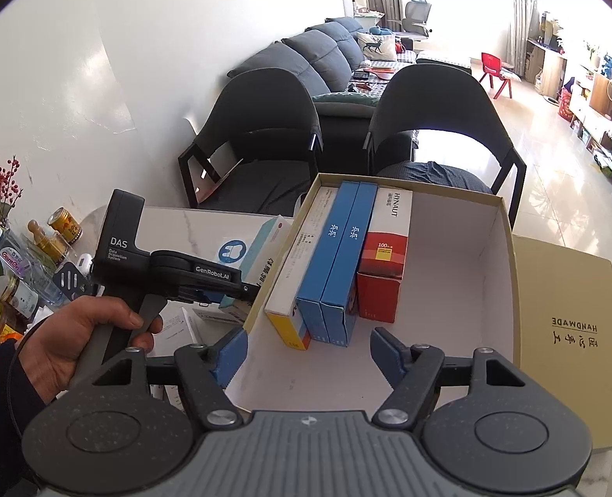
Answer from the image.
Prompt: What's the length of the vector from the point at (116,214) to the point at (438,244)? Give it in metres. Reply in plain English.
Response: About 0.406 m apart.

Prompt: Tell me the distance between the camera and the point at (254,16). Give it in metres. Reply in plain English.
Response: It's roughly 1.213 m from the lens.

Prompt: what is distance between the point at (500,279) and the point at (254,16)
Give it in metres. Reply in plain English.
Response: About 1.690 m, straight-line.

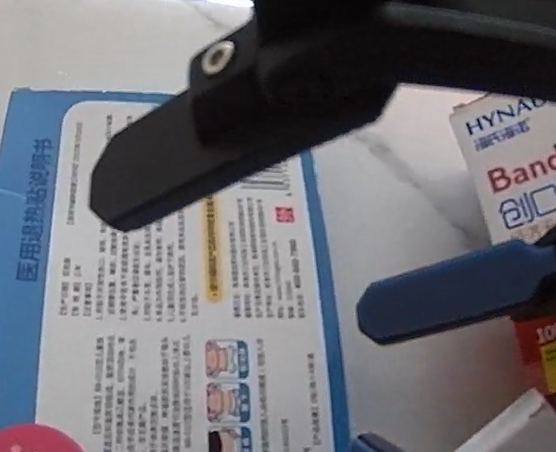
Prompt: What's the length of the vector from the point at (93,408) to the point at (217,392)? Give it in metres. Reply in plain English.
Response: About 0.033 m apart.

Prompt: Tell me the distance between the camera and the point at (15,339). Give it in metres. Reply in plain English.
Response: It's roughly 0.147 m from the lens.

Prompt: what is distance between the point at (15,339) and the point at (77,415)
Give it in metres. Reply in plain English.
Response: About 0.027 m, straight-line.

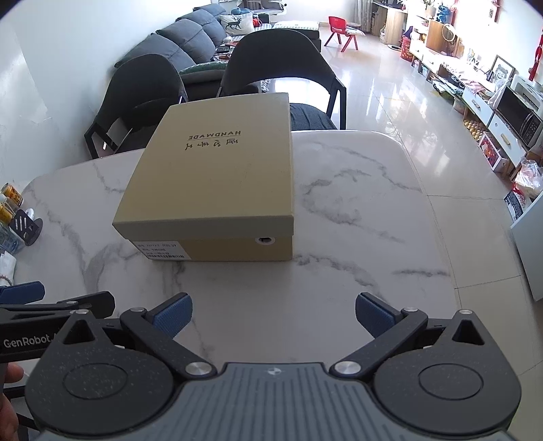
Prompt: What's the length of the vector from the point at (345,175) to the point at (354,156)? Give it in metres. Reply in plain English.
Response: About 0.062 m apart.

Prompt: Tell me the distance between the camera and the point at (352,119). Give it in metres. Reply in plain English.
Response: It's roughly 1.817 m from the lens.

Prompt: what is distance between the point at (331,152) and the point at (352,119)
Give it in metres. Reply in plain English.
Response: About 1.590 m, straight-line.

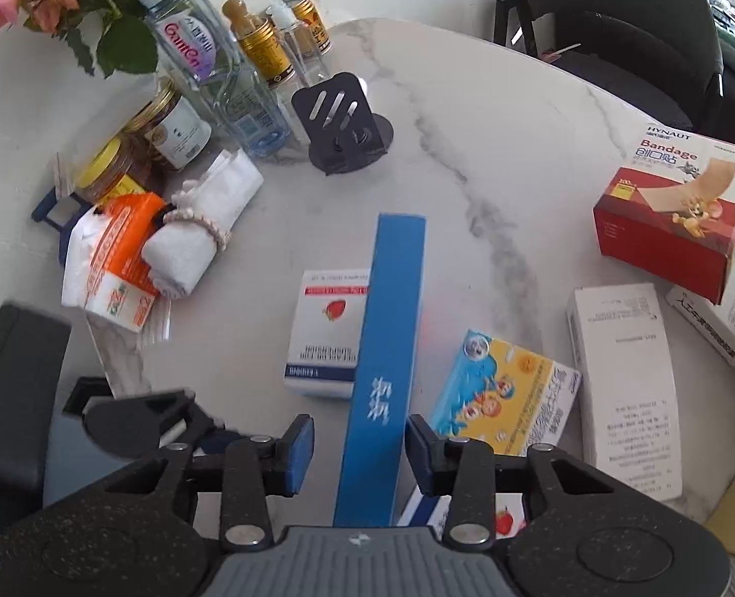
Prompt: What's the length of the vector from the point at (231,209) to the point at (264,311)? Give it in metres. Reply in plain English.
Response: About 0.106 m apart.

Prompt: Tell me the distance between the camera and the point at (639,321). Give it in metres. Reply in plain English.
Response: It's roughly 0.199 m from the lens.

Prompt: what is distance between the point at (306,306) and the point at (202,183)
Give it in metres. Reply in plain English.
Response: About 0.165 m, straight-line.

